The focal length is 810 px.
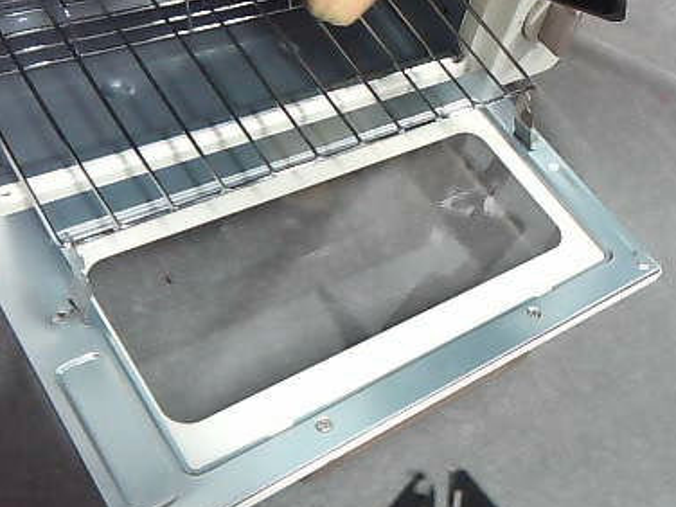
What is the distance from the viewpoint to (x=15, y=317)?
0.346 metres

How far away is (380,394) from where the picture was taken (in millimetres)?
353

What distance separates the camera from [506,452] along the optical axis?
15.50 inches

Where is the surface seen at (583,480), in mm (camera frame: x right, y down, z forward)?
(122, 114, 391)

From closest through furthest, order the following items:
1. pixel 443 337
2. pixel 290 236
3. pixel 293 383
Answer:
pixel 293 383, pixel 443 337, pixel 290 236

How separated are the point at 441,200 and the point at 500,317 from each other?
0.378ft

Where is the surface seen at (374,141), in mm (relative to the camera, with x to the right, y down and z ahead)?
(22, -65, 477)

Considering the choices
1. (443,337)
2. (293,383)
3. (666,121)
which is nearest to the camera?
(293,383)

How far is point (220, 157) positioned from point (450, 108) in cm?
14.6

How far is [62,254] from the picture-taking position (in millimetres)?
370

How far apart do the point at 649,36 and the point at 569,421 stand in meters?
0.354

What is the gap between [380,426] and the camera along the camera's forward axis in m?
0.343

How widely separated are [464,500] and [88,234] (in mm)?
316

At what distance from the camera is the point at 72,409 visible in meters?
0.325

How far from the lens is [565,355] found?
0.434 m

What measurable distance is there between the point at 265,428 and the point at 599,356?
20.2 cm

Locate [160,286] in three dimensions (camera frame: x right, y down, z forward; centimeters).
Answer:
(-8.6, 1.7, 41.6)

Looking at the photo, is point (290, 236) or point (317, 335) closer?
point (317, 335)

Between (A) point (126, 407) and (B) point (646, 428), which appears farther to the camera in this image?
(B) point (646, 428)

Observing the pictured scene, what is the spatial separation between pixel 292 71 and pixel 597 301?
0.213 metres

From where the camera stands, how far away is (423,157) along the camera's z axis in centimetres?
50.4

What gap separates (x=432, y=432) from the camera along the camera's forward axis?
394 millimetres

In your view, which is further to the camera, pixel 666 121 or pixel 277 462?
pixel 666 121
